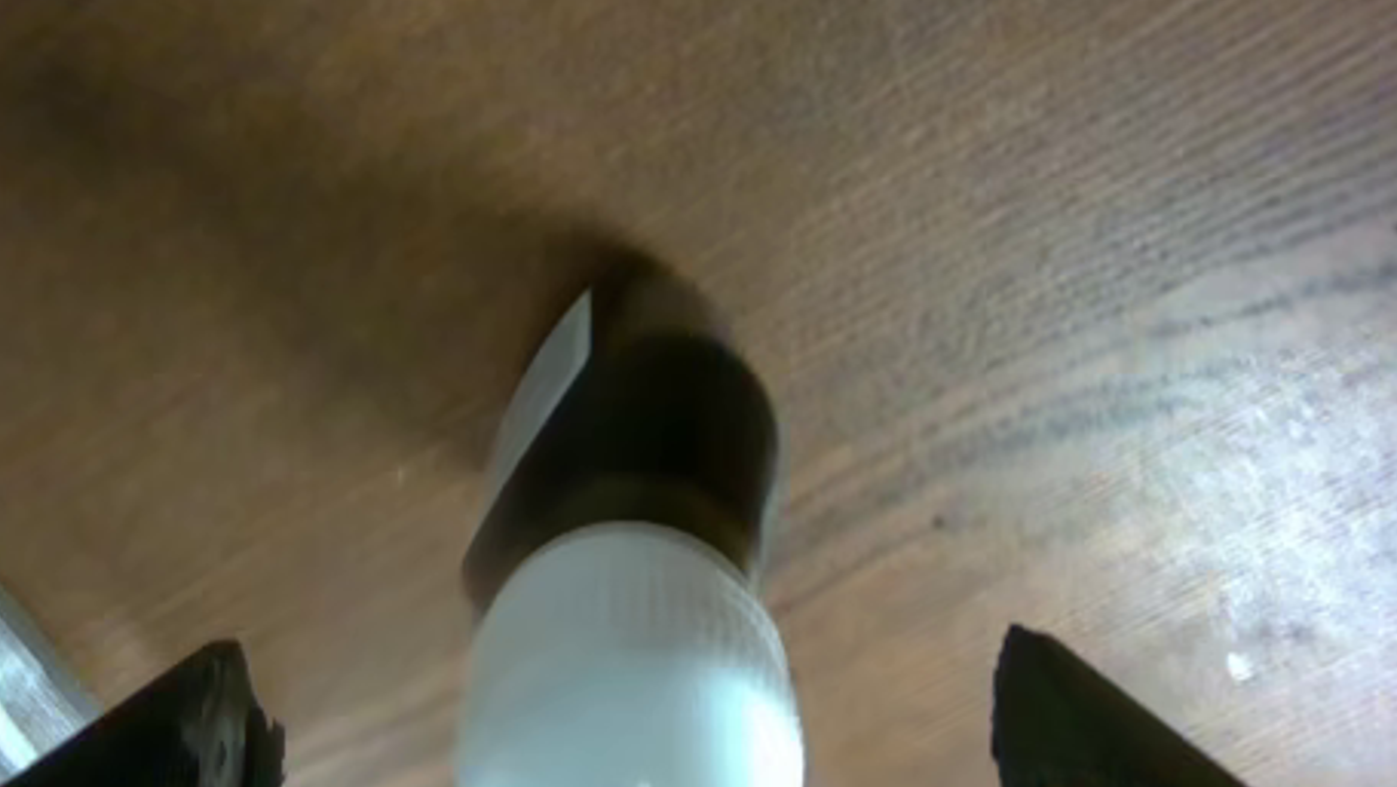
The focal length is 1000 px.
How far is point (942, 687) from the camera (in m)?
0.20
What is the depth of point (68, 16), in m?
0.18
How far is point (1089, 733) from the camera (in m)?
0.08
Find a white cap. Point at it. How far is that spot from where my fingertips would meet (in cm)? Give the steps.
Where the fingertips would meet: pixel (583, 698), depth ≈ 9.5 cm
White cap: pixel (632, 745), depth ≈ 8.0 cm
Ahead = object depth - fingertip depth = 8.0 - 9.5 = -1.5 cm
Right of the fingertips ≈ 0.4 cm
Down from the fingertips ≈ -0.1 cm
Straight-line distance = √(ahead² + right² + down²) = √((-1.5)² + 0.4² + (-0.1)²) = 1.6 cm
